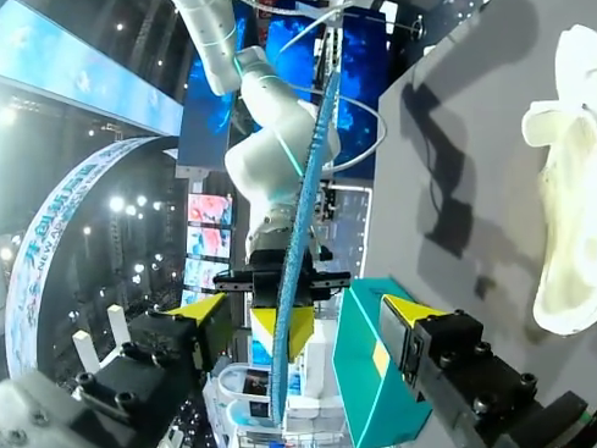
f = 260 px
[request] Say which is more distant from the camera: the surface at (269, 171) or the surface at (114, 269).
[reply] the surface at (114, 269)
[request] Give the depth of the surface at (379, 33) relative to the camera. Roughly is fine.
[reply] 2.0 m
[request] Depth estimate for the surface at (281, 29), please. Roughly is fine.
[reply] 2.0 m
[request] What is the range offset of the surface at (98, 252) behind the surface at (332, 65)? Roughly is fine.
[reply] 1.7 m
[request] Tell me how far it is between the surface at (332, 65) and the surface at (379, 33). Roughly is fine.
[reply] 0.6 m
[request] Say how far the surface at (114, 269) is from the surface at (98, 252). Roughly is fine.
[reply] 0.6 m
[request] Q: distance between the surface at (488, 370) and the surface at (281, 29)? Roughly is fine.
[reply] 2.8 m
